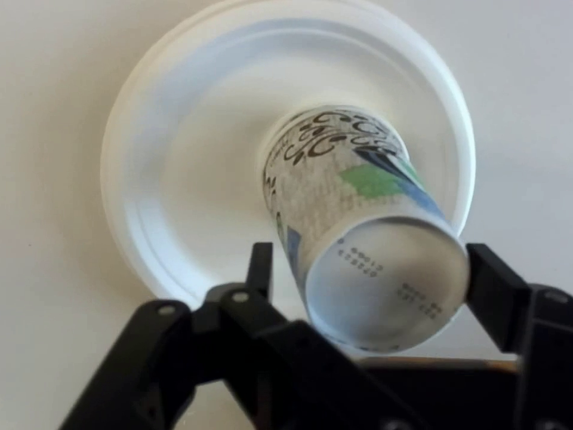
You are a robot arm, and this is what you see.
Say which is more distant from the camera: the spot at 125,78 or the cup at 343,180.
The spot at 125,78, by depth.
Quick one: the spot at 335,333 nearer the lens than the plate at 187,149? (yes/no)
yes
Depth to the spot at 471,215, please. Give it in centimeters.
I'd say 29.9cm.
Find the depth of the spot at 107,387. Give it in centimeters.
8.6cm or so.
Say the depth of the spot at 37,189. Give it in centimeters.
I'd say 27.4cm.
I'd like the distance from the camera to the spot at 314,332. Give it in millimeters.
Roughly 96mm.
